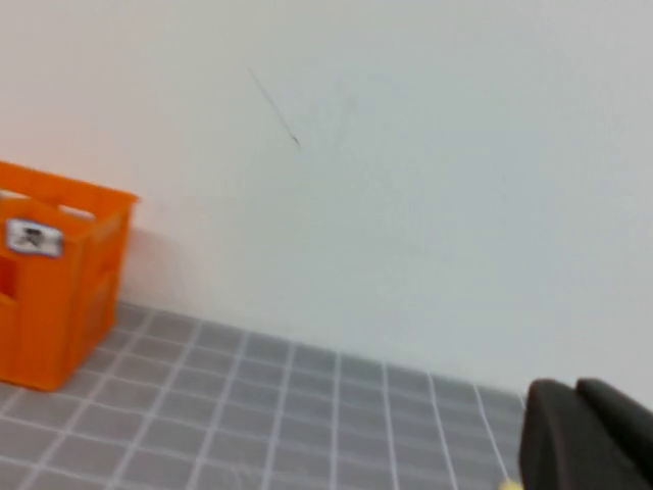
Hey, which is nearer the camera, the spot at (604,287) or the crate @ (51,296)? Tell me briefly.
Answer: Going with the crate @ (51,296).
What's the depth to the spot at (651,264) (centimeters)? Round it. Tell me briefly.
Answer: 60 centimetres, roughly.
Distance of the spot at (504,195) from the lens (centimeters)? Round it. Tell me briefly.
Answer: About 58 centimetres from the camera.
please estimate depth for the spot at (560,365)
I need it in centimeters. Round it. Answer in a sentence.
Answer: I'd say 64 centimetres.
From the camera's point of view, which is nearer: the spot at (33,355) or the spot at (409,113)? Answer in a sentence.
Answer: It looks like the spot at (33,355) is nearer.
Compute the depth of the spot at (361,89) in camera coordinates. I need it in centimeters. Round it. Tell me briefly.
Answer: 56 centimetres, roughly.
